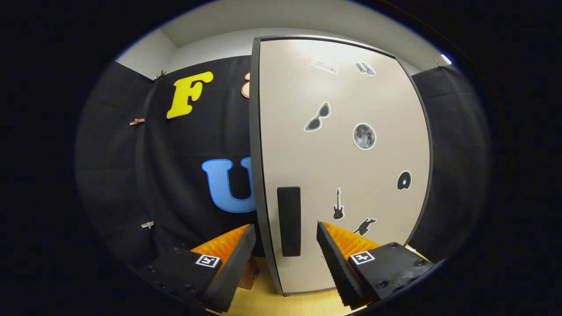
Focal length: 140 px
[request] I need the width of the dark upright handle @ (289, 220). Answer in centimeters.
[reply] Roughly 3.3 cm.
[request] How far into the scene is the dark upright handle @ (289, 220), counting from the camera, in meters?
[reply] 0.209 m or so.
